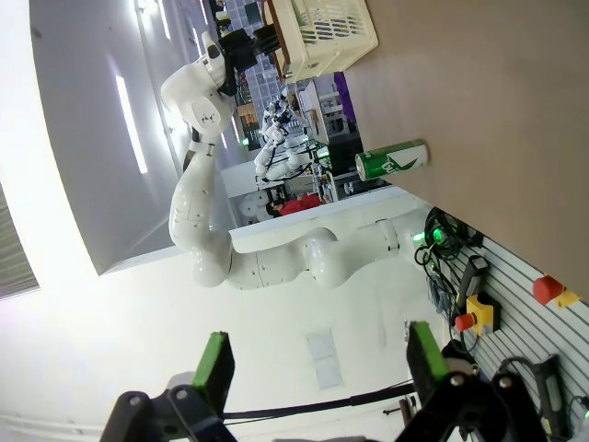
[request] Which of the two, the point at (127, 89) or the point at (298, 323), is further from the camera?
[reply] The point at (127, 89).
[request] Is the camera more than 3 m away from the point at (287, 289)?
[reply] Nope.
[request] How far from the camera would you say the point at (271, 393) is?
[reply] 2.15 m.
